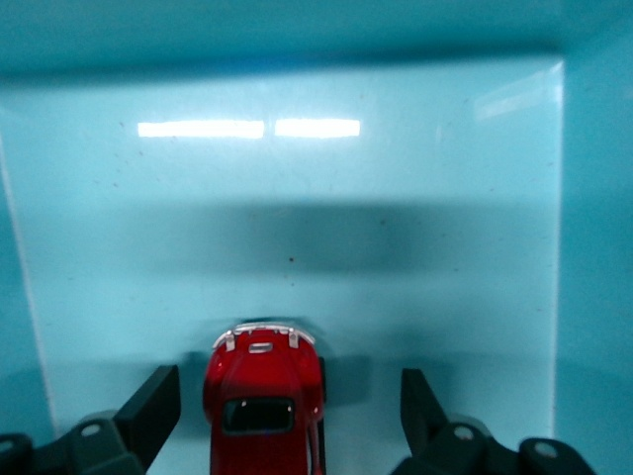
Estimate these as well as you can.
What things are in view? Red toy car, blue bin, black gripper fingers
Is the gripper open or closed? The gripper is open.
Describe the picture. A red toy car sits in a shiny blue bin, between the two black fingers of a gripper.
The point at x=578, y=167 is it farther from camera than the point at x=430, y=414? (Y/N) Y.
The red beetle toy @ x=264, y=401 closer than 0.068 m to the lens? (Y/N) N.
Give me the range from the camera to the point at x=256, y=136. In meters, please. 0.147 m.
